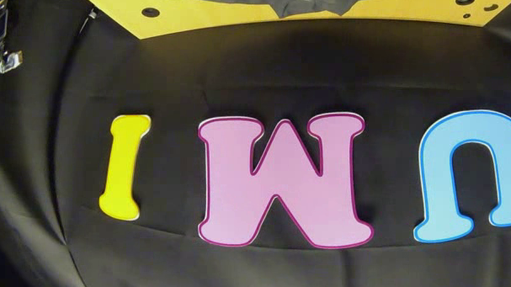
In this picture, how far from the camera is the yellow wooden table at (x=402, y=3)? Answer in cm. Roughly 50.7 centimeters.
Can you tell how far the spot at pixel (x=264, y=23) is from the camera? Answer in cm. That's 66.6 centimeters.
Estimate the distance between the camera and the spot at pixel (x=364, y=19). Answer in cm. The depth is 59.1 centimeters.
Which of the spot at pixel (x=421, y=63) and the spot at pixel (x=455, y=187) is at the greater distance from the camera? Farther: the spot at pixel (x=421, y=63)
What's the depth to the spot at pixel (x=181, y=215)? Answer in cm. It's roughly 61.9 centimeters from the lens.
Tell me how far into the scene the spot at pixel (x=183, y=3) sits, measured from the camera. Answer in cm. The depth is 63.7 centimeters.
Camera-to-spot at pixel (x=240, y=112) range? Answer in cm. Somewhere near 61.1 centimeters.
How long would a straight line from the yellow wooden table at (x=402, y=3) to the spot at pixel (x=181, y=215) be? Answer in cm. Straight line: 80.1 centimeters.
